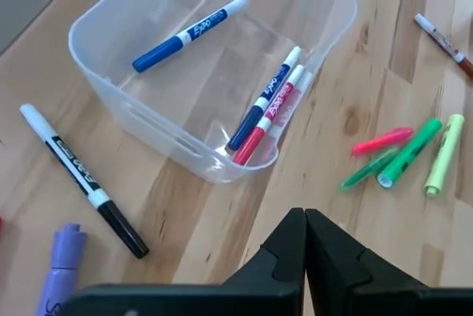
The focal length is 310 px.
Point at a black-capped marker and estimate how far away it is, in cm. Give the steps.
Position in the image: (82, 179)
Edge pixels: (22, 105), (146, 255)
Span in pixels = sqrt((146 - 22)**2 + (255 - 105)**2) = 195 px
Physical span ~ 13.8 cm
Depth = focal length * physical span / span in pixels = 310 * 13.8 / 195 = 21.9 cm
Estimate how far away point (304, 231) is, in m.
0.085
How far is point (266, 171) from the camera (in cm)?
27.7
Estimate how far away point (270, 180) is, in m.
0.277
